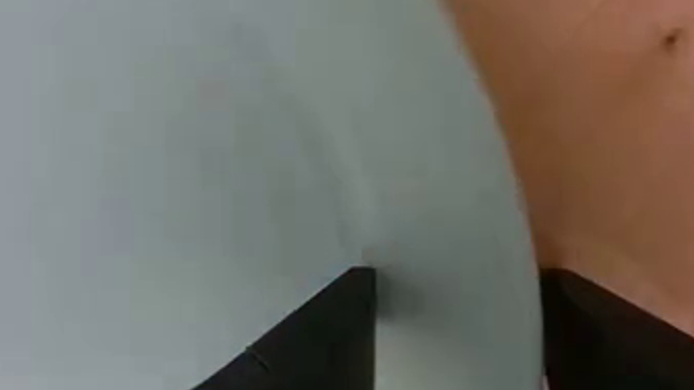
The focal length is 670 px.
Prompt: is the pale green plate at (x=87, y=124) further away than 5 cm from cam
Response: Yes

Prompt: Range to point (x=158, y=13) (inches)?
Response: 4.0 in.

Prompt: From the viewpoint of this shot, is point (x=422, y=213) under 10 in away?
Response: Yes

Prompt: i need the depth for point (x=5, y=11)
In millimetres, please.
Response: I'd estimate 108 mm.

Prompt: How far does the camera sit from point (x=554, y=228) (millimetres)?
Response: I'd estimate 99 mm.

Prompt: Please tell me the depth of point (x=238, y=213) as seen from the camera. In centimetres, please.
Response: It's about 11.1 cm away.

